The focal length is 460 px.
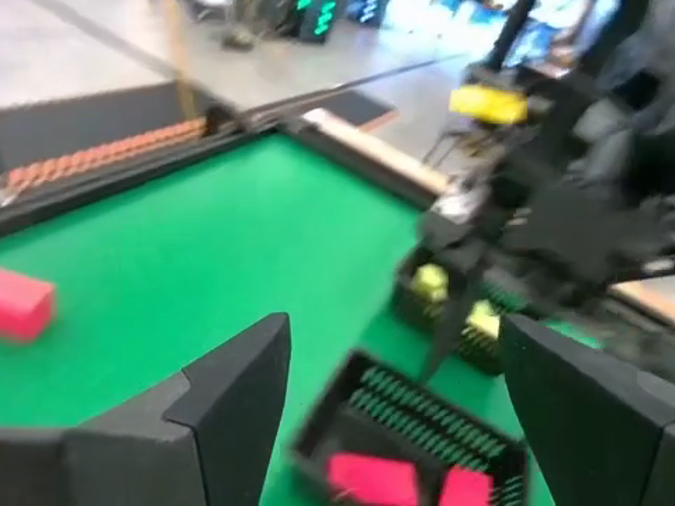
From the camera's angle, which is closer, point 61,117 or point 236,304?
point 236,304

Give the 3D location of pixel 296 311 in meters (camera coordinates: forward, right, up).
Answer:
(0.458, -0.041, -0.059)

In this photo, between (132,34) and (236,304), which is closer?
(236,304)

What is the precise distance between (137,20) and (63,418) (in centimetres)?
416.7

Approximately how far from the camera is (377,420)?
37.8 cm

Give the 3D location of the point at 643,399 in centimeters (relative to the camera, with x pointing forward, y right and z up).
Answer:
(6.2, 4.3, -2.1)

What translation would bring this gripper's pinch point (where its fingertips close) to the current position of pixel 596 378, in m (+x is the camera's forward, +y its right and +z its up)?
(-0.040, 0.027, 0.001)

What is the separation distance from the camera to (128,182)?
514 mm

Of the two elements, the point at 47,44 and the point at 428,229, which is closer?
the point at 428,229

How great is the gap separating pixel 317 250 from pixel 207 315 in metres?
0.172

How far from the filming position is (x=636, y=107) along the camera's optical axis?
0.861ft

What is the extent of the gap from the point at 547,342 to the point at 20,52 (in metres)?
3.383

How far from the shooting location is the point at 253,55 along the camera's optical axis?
13.122 ft

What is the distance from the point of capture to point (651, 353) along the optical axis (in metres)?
0.236

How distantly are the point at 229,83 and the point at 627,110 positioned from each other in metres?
3.401

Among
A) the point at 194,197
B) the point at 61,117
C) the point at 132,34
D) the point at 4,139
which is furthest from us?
the point at 132,34

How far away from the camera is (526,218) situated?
22.9 cm

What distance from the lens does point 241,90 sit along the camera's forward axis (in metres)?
3.297

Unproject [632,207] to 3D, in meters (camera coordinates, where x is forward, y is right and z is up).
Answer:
(0.223, 0.148, 0.023)

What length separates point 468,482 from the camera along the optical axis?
1.105ft

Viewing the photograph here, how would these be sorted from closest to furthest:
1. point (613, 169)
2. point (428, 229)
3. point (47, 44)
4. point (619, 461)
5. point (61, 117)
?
point (619, 461)
point (613, 169)
point (428, 229)
point (61, 117)
point (47, 44)

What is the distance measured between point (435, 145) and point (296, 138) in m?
3.146

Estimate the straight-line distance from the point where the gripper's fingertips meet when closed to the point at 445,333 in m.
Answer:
0.205

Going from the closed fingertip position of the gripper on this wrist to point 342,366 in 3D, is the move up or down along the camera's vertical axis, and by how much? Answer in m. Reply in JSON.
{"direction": "down", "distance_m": 0.066}

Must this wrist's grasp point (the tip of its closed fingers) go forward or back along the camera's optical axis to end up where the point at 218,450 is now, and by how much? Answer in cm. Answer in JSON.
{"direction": "back", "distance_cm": 4.2}

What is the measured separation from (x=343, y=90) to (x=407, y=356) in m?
3.901

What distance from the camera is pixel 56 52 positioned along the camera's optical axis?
2807 mm
